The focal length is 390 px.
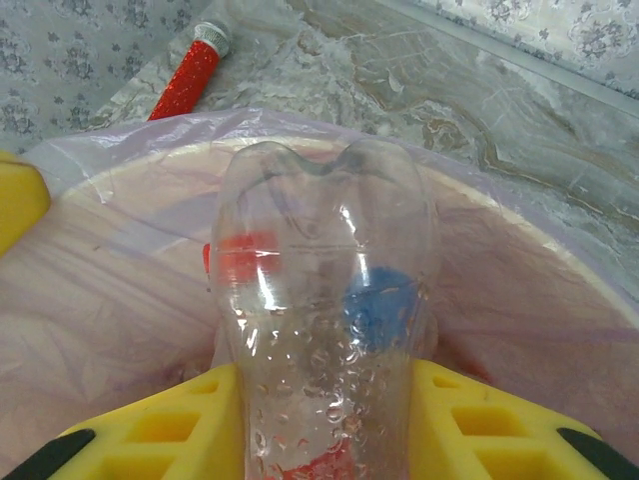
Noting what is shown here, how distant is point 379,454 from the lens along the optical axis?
0.290 feet

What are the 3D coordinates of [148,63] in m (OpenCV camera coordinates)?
(-0.268, -0.275, 0.601)

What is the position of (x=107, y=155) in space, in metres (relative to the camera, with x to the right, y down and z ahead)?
(-0.072, -0.029, 0.131)

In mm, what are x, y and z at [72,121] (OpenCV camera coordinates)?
(-385, -184, 599)

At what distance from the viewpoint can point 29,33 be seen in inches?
19.50

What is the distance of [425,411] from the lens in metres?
0.070

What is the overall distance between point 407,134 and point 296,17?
0.261 m

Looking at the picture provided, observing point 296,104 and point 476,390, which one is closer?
point 476,390

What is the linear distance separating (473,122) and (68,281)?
43.8 centimetres

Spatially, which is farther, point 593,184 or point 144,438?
point 593,184

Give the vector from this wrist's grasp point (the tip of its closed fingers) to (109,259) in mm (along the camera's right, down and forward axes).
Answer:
(-84, -28, 59)

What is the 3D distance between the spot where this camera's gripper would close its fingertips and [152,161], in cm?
9.1

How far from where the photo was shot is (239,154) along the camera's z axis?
127mm

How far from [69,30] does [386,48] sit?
0.432m

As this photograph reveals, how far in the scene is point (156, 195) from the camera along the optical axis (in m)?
0.140

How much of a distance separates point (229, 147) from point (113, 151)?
41mm

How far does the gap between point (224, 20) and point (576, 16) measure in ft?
1.520

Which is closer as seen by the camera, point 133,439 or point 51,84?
point 133,439

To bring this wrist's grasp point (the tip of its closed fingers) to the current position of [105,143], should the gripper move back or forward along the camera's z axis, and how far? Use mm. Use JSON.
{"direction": "forward", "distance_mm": 40}

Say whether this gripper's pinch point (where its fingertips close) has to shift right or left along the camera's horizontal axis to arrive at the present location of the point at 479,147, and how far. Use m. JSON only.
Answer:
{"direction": "right", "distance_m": 0.179}

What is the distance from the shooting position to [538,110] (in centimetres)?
44.5

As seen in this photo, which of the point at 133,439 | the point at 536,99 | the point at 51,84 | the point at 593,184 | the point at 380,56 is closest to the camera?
the point at 133,439

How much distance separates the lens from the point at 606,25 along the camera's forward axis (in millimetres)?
410

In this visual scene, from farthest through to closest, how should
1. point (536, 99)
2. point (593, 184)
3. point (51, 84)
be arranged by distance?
point (51, 84) → point (536, 99) → point (593, 184)

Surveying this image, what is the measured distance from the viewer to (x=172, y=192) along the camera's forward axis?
14.0cm

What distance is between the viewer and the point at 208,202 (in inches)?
5.80

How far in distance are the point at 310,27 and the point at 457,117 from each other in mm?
253
